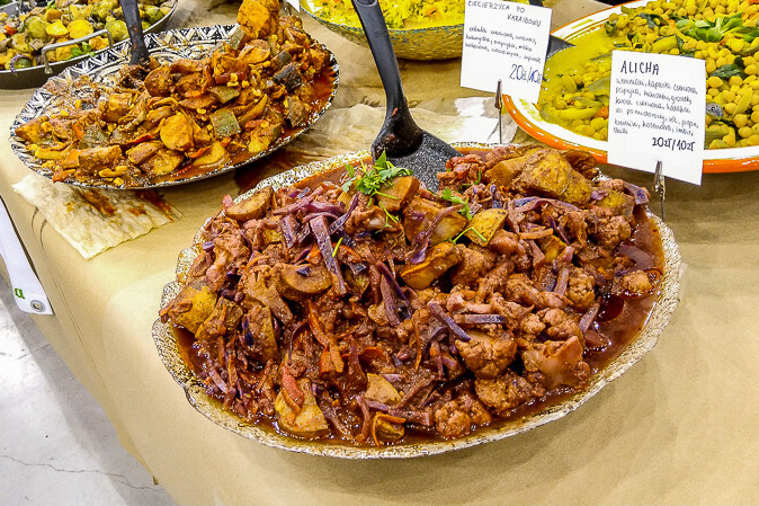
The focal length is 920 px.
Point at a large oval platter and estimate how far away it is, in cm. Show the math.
Location: (410, 450)
Edge pixels: (162, 360), (658, 337)
Size in pixels = √((658 − 162)² + (360 − 337)²) = 497 px
Actual size ≈ 40.3 cm
Distance = focal length × actual size / size in pixels = 920 × 40.3 / 497 = 74.6 cm
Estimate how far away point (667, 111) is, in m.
0.850
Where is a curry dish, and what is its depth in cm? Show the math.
Location: (417, 295)
Edge pixels: (180, 336), (660, 255)
Size in pixels = √((660 − 180)² + (336 − 255)²) = 487 px
Actual size ≈ 41.7 cm
Distance = focal length × actual size / size in pixels = 920 × 41.7 / 487 = 78.8 cm
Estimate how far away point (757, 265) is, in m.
0.894
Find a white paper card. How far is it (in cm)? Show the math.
Location: (658, 114)
Edge pixels: (646, 53), (671, 177)
Size in pixels = √((671 − 646)² + (177 − 53)²) = 126 px
Actual size ≈ 11.8 cm
Distance = focal length × actual size / size in pixels = 920 × 11.8 / 126 = 86.2 cm
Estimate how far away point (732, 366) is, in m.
0.814
